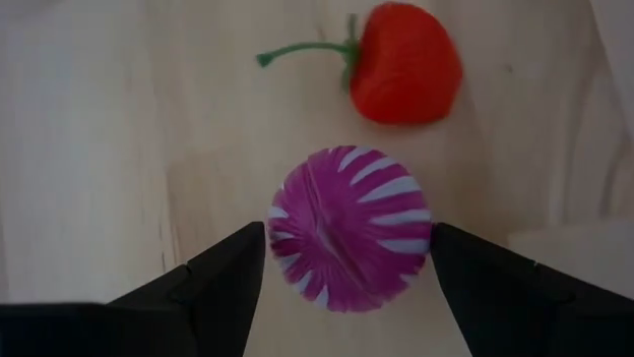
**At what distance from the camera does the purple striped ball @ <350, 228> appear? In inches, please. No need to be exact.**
4 in.

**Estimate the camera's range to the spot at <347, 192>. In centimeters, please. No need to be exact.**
10 cm.

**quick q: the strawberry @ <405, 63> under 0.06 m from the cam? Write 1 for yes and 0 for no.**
0

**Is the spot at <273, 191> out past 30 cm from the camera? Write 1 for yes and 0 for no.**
0

